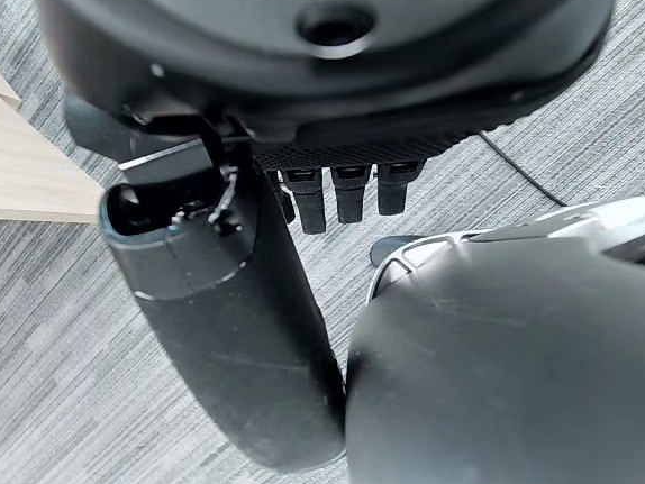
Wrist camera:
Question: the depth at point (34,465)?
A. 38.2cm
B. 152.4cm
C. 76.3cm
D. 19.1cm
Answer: C

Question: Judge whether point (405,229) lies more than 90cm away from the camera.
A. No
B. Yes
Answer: A

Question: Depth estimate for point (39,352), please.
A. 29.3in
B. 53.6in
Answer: A

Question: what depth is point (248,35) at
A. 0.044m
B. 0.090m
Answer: A

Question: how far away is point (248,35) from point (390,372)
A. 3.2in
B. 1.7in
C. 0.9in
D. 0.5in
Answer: A

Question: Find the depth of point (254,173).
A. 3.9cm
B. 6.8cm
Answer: B

